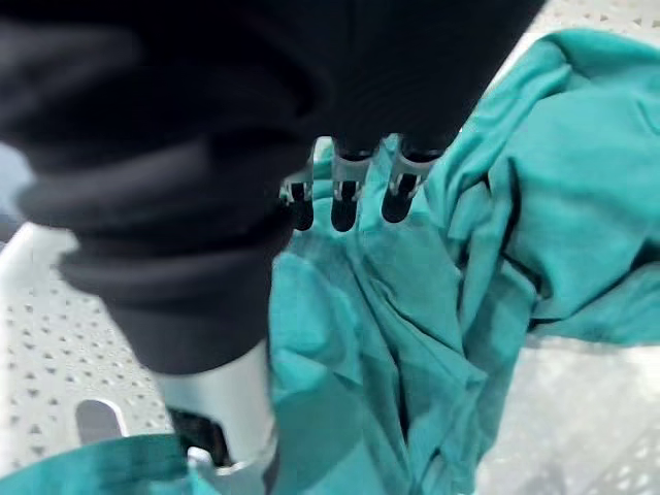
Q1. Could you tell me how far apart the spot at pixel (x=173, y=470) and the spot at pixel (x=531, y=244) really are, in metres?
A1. 0.21 metres

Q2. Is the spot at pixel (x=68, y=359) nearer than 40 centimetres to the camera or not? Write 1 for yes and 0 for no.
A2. 1

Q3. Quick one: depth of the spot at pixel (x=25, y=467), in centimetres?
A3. 13 centimetres

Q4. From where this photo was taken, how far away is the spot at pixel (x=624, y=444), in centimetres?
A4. 15 centimetres

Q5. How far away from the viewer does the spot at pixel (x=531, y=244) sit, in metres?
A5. 0.18 metres

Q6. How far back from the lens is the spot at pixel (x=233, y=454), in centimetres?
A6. 8 centimetres

